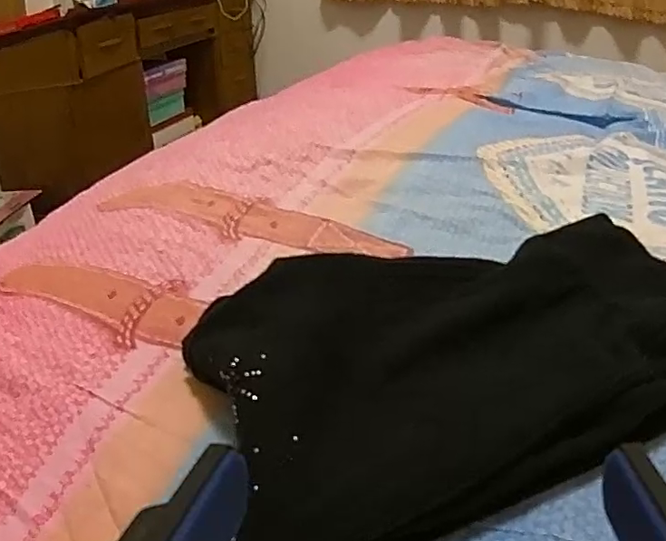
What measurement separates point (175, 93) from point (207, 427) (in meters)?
2.003

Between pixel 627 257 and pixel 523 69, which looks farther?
pixel 523 69

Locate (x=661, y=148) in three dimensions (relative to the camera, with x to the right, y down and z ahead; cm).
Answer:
(40.5, -16.1, 59.4)

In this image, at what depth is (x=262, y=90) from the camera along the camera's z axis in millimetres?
2544

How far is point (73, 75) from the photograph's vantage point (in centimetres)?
148.6

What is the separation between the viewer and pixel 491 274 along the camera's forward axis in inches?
11.86

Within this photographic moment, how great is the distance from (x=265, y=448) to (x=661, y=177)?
503 millimetres

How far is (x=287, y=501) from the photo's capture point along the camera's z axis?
19.5cm

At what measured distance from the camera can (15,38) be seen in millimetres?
1492

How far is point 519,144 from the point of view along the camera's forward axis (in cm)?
57.3

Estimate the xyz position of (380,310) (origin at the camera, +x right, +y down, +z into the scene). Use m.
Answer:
(0.023, 0.020, 0.275)

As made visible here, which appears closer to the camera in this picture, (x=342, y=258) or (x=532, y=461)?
(x=532, y=461)

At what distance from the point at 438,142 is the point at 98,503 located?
1.515 ft

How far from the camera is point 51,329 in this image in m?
0.315

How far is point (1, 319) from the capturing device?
0.327 m

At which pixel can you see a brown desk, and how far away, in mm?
(121, 83), 1664 mm

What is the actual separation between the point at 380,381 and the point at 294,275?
74 mm

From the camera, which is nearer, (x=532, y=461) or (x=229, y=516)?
(x=229, y=516)
